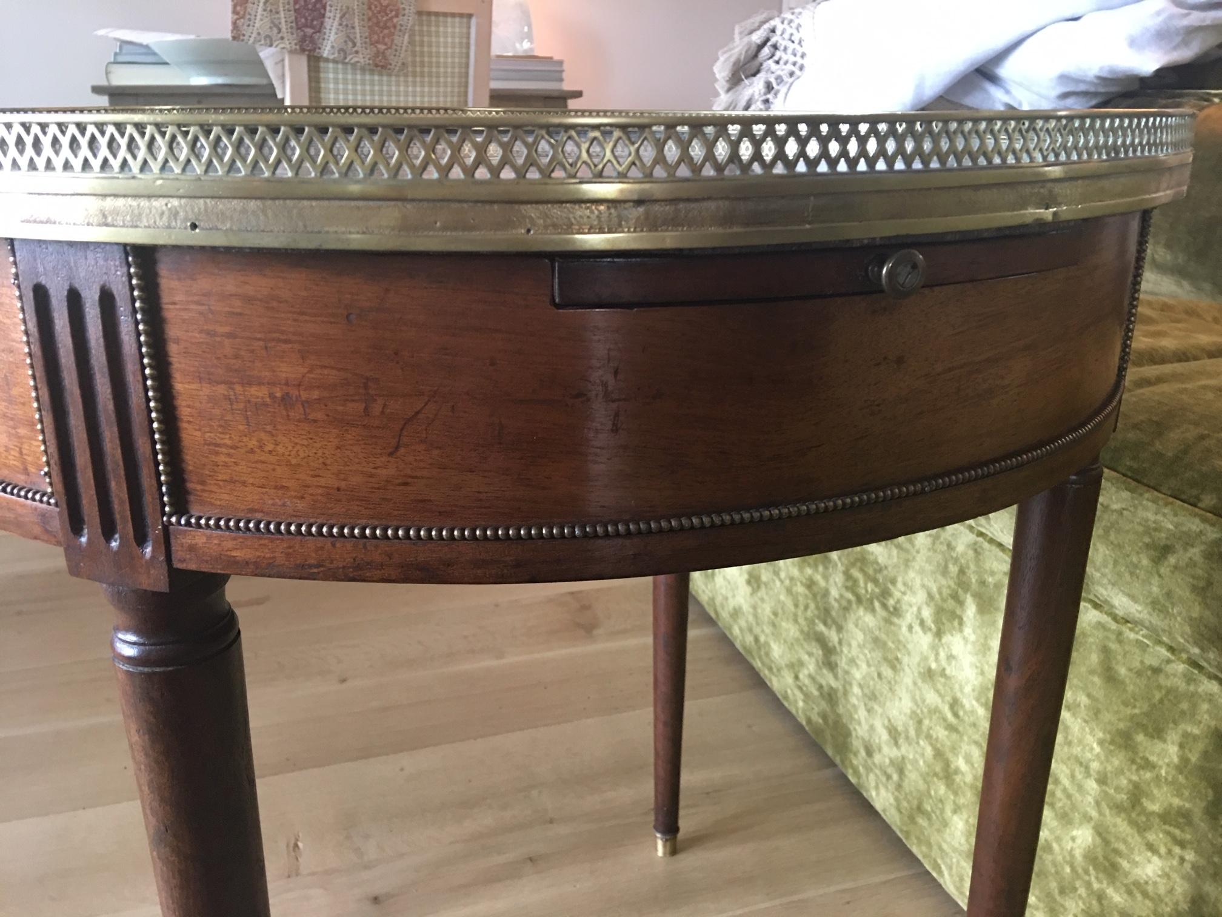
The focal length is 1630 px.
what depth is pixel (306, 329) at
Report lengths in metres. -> Roughly 0.984 metres.
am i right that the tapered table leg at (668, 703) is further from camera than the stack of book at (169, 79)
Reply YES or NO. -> NO.
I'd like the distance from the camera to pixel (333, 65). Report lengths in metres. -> Roughly 2.083 metres.
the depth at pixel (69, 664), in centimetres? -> Roughly 211.2 centimetres.
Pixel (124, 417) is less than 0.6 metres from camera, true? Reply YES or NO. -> NO.
